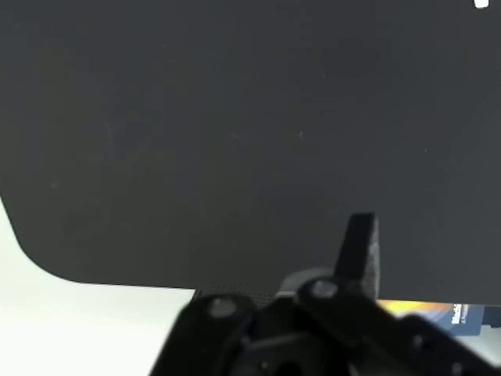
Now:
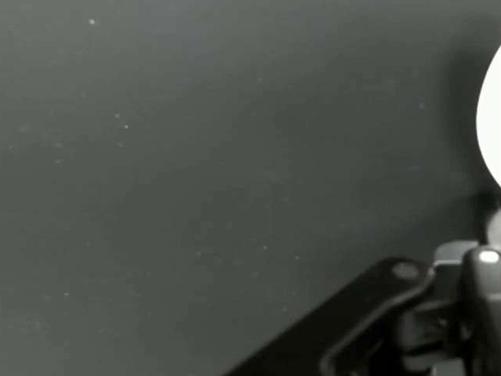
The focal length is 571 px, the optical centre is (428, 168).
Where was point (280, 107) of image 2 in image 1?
out of view
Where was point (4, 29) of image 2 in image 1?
out of view
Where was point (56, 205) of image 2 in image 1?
out of view
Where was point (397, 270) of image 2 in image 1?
on the gripper
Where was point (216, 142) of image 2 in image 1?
out of view
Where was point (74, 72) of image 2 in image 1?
out of view
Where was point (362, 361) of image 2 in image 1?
on the gripper
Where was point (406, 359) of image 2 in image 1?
on the gripper
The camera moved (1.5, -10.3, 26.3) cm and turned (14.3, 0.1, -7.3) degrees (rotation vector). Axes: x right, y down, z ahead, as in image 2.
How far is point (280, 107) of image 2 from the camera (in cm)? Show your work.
Same point in image 1: out of view, so can't triangulate
Estimated depth: about 16.6 cm
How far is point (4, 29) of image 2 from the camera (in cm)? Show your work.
Same point in image 1: out of view, so can't triangulate
Estimated depth: about 16.1 cm
